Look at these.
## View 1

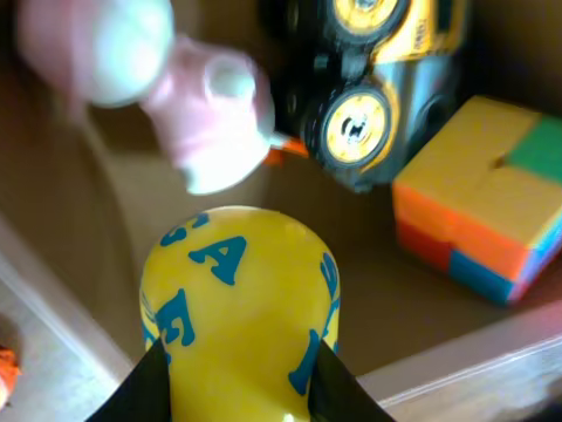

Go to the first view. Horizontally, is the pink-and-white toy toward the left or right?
left
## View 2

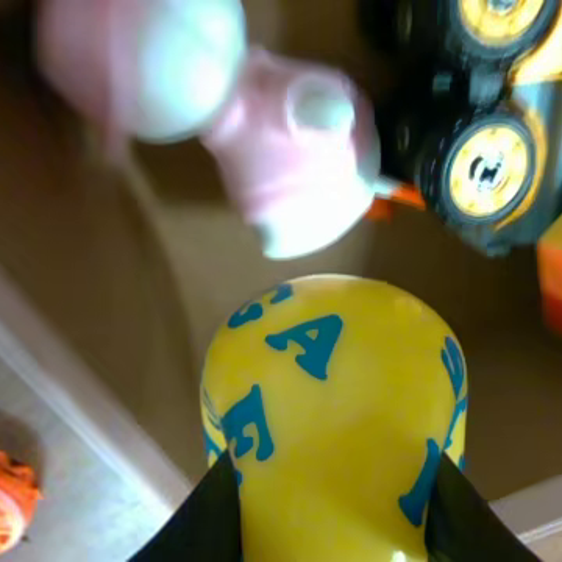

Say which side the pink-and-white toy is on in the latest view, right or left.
left
